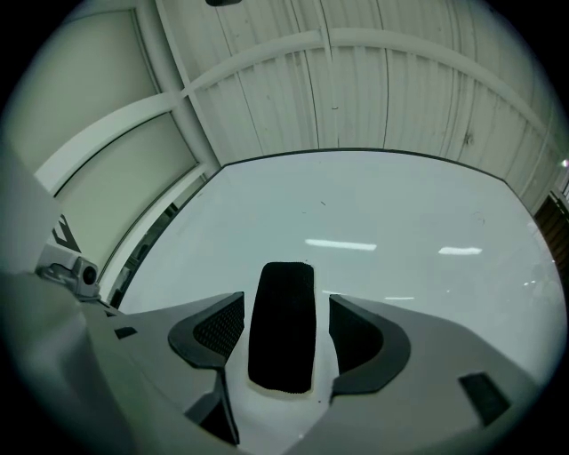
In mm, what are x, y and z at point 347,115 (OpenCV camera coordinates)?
(593, -1087, 1014)

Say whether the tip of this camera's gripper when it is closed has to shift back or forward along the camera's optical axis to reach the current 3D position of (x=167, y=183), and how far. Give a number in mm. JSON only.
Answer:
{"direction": "forward", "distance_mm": 1155}

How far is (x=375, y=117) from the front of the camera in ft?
3.104

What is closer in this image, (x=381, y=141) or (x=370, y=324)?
(x=370, y=324)

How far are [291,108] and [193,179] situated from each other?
138.1 centimetres

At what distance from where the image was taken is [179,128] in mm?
1183

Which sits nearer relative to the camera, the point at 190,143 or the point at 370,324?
the point at 370,324

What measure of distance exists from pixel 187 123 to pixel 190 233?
6.089ft

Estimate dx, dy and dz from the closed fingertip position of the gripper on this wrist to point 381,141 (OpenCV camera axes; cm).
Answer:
(101.8, -95.4, 99.3)

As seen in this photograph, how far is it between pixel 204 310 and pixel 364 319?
97 mm

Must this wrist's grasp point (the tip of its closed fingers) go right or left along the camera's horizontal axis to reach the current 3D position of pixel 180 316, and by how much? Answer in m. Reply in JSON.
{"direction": "left", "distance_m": 0.055}

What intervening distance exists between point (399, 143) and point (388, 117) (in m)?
0.303

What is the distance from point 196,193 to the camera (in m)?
0.384

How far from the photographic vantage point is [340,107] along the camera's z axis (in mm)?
978

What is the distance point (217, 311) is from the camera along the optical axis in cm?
7.2

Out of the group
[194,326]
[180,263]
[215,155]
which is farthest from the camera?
[215,155]

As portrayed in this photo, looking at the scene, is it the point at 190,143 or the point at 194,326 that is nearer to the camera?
the point at 194,326

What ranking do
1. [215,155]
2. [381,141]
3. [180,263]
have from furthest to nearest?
[215,155]
[381,141]
[180,263]

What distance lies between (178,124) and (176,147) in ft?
0.986

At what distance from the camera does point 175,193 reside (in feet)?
4.128

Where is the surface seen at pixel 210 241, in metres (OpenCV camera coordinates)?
(-0.140, 0.027, 0.229)

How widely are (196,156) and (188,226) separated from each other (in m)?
1.790

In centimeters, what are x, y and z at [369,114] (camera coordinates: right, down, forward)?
(80.3, -108.8, 94.2)

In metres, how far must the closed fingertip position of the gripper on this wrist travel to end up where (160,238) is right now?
0.366

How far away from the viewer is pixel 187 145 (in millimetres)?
1353

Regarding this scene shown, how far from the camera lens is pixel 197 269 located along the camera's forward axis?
19.3cm

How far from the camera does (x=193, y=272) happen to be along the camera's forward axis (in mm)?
191
